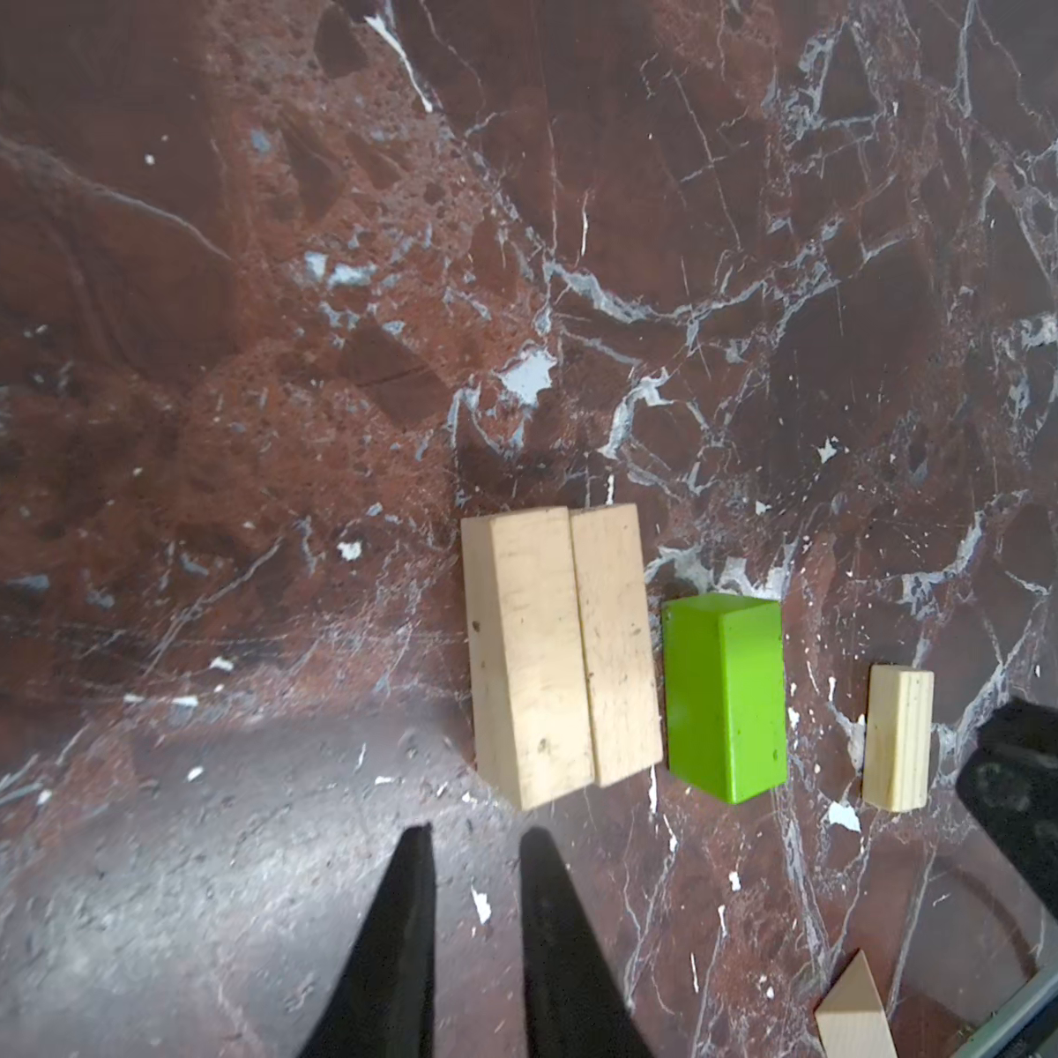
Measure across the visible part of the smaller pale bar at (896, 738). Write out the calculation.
True size ≈ 3.0 cm
Edges: (865, 737), (930, 741)
Size in pixels = √((930 − 865)² + (741 − 737)²) = 65 px
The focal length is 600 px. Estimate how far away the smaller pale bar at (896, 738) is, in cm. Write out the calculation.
Depth = focal length × true size ÷ size in pixels = 600 × 3.0 ÷ 65 = 27.7 cm
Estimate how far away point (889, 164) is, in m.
0.29
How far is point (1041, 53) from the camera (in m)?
0.36
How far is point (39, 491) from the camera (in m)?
0.13
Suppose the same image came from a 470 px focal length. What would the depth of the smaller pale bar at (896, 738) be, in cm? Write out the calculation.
Depth = focal length × true size ÷ size in pixels = 470 × 3.0 ÷ 65 = 21.7 cm
